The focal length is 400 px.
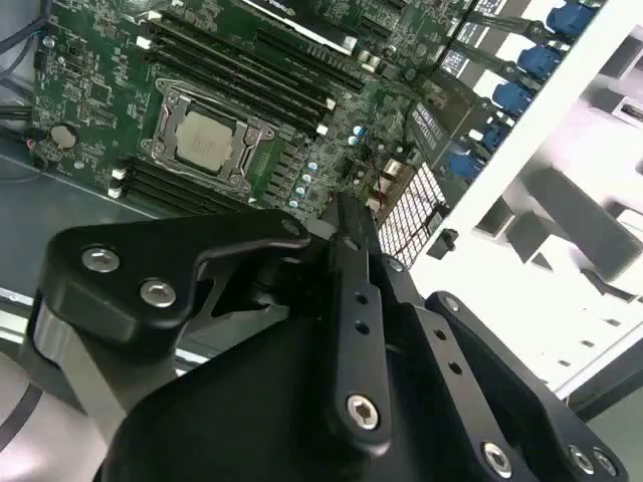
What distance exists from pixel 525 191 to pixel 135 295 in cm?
38.0

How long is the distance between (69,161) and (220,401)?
0.37 meters

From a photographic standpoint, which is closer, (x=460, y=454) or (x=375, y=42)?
(x=460, y=454)

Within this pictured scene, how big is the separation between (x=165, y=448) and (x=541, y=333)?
518mm

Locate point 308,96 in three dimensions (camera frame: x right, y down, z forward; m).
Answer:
(-0.009, -0.113, 0.318)

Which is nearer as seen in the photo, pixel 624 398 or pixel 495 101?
pixel 495 101

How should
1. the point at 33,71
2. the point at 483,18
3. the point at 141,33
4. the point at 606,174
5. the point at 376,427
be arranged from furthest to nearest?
the point at 606,174, the point at 33,71, the point at 141,33, the point at 483,18, the point at 376,427

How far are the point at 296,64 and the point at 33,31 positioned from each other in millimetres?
191

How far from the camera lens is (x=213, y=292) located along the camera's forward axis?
0.10 metres

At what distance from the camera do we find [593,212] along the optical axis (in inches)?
11.60

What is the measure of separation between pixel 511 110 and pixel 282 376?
0.586 feet

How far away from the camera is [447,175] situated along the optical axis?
9.20 inches

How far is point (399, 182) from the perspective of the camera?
33.2cm

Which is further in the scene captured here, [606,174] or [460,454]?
[606,174]

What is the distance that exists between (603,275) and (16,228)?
41.7cm

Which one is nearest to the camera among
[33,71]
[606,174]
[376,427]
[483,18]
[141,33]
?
[376,427]

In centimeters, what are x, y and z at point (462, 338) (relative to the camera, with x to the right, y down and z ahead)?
(4.0, 2.8, 11.1)

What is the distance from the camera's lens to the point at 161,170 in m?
0.36

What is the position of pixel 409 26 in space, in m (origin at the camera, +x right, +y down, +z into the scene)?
(0.066, -0.156, 0.292)

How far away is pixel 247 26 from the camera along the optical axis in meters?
0.30

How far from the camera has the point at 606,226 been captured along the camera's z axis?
0.28 m

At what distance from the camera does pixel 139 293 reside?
0.07 meters

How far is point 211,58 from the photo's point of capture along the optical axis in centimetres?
30.7
